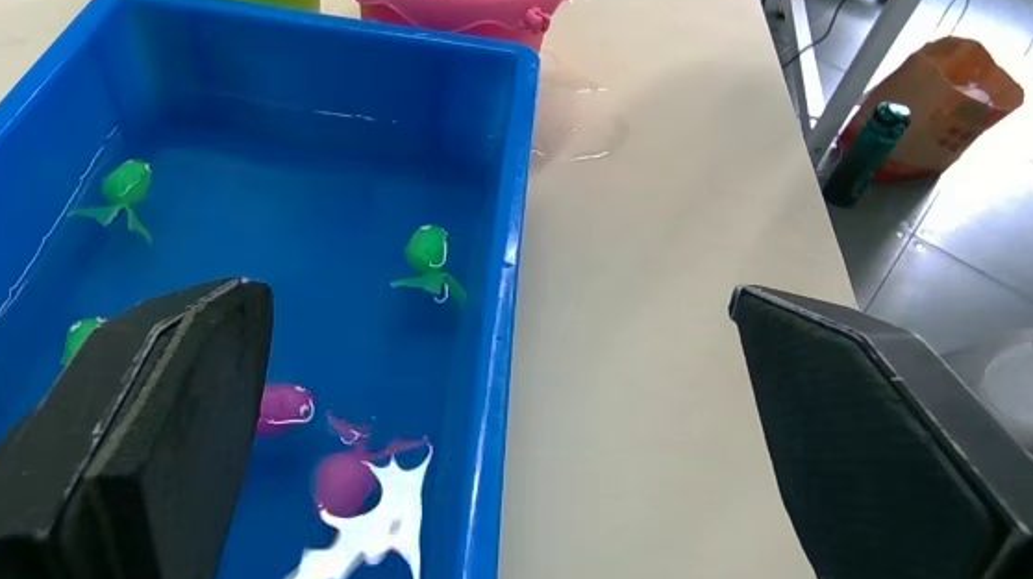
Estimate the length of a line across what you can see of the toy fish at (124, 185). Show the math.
True size ≈ 2.7 cm
Edges: (112, 221), (133, 159)
Size in the image = √((133 − 112)² + (221 − 159)²) = 65 px
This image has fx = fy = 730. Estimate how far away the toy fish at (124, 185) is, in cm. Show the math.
Distance from the camera = focal length × true size / size in the image = 730 × 2.7 / 65 = 30.3 cm
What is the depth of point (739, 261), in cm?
36.0
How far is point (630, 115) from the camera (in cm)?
43.5
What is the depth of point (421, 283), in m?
0.297
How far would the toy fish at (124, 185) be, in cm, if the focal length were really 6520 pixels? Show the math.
Distance from the camera = focal length × true size / size in the image = 6520 × 2.7 / 65 = 270.8 cm
